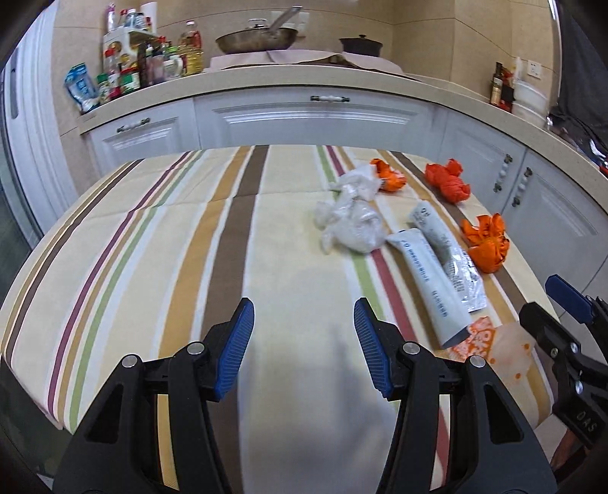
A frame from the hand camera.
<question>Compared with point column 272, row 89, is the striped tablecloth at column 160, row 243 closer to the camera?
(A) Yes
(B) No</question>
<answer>(A)</answer>
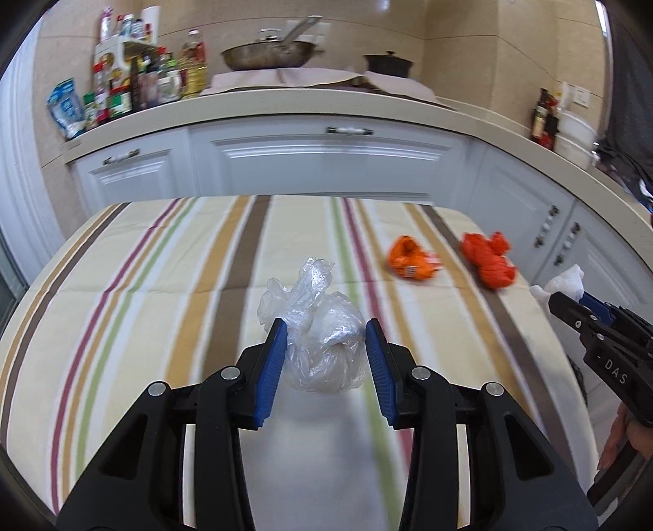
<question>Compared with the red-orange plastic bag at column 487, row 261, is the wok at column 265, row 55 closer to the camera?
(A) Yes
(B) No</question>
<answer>(B)</answer>
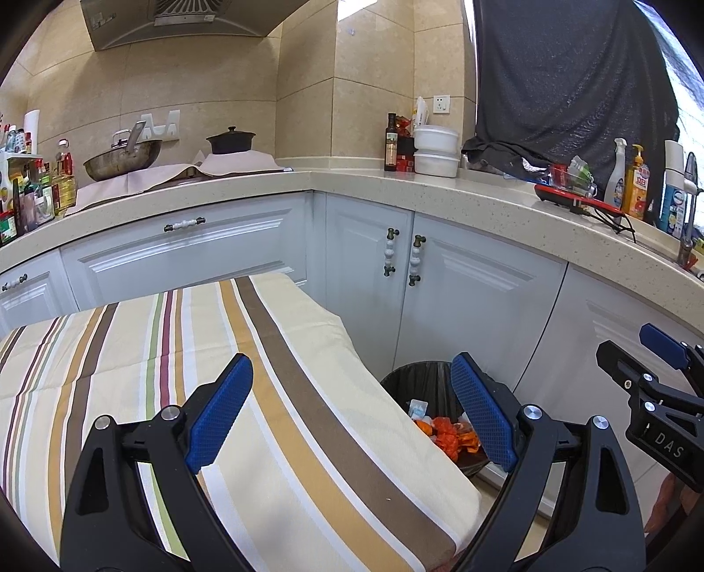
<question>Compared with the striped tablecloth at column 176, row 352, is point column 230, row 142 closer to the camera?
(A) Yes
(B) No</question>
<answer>(B)</answer>
